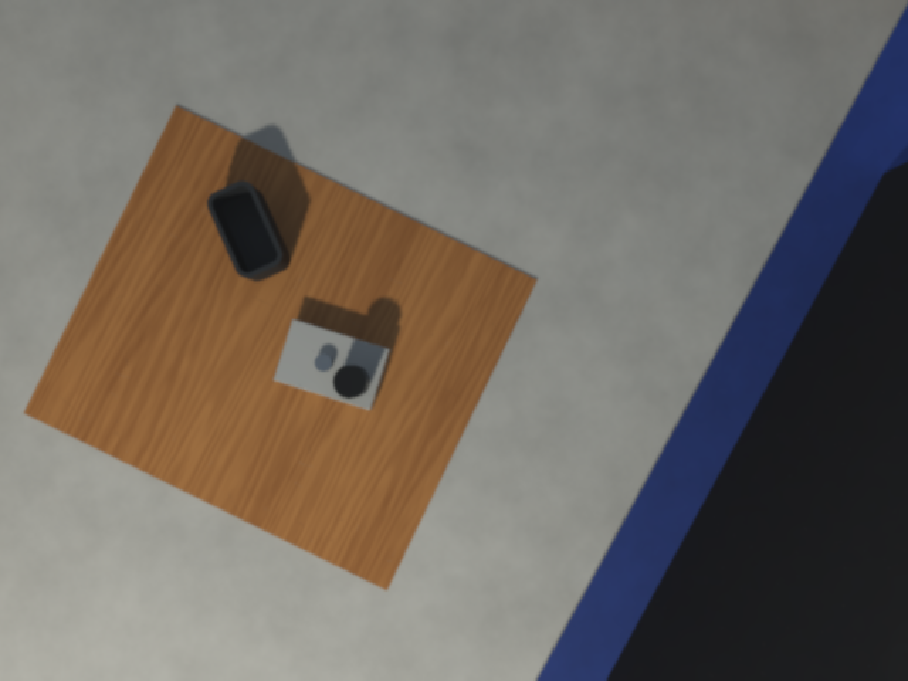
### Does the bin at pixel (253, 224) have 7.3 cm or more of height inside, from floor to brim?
No.

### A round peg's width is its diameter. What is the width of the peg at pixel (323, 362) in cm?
1.5

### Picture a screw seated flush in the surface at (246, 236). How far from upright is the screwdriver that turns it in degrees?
0

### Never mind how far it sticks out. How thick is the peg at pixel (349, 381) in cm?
2.7

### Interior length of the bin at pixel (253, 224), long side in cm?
6.8

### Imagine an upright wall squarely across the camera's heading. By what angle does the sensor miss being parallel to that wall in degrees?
87

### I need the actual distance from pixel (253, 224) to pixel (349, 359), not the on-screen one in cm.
14.1

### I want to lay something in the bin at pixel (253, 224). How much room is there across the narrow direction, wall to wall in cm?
3.3

